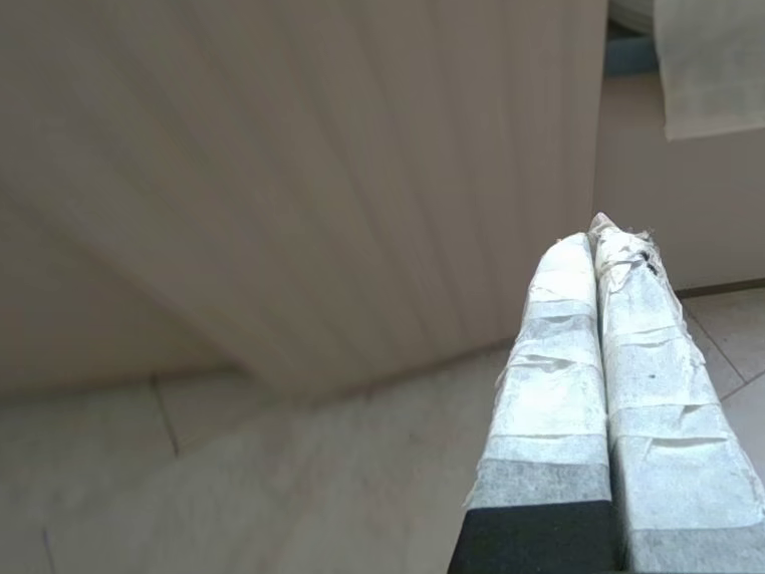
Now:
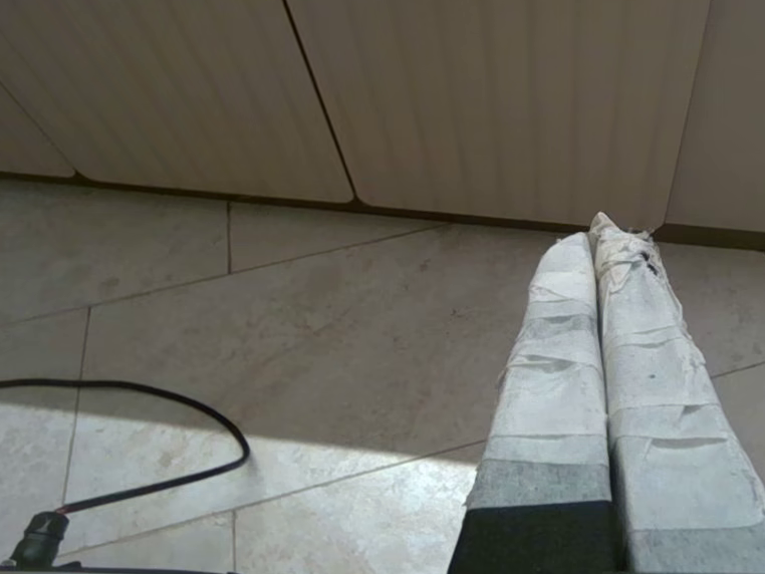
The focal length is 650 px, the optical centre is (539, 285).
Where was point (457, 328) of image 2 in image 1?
[419, 455]
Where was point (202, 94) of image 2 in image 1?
[106, 316]
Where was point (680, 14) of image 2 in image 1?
[570, 184]
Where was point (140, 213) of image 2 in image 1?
[61, 408]
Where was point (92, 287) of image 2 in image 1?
[39, 505]
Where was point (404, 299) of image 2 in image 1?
[360, 437]
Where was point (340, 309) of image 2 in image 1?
[302, 464]
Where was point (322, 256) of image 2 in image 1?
[267, 410]
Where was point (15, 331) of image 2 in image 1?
out of view
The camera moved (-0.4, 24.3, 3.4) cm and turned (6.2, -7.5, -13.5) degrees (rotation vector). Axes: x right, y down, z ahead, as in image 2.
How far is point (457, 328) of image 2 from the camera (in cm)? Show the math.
In image 1: (419, 455)
Lens distortion: small
Corrected for the turn = (419, 455) rotated by (-6.2, 7.5, 13.5) degrees = (457, 504)
Disparity in y = 504 - 328 = 176 px
Pixels from centre = 504 - 285 = 219 px
Depth = (focal length · move down - pixels from centre · move ahead) / disparity = (650 · 24.3 - 219 · 3.4) / 176 = (15795 - 744.6) / 176 = 15050.4 / 176 = 85.5 cm
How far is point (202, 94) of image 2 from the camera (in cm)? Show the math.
In image 1: (106, 316)
Lens distortion: small
Corrected for the turn = (106, 316) rotated by (-6.2, 7.5, 13.5) degrees = (214, 296)
Disparity in y = 296 - 94 = 202 px
Pixels from centre = 296 - 285 = 11 px
Depth = (focal length · move down - pixels from centre · move ahead) / disparity = (650 · 24.3 - 11 · 3.4) / 202 = (15795 - 37.4) / 202 = 15757.6 / 202 = 78.0 cm
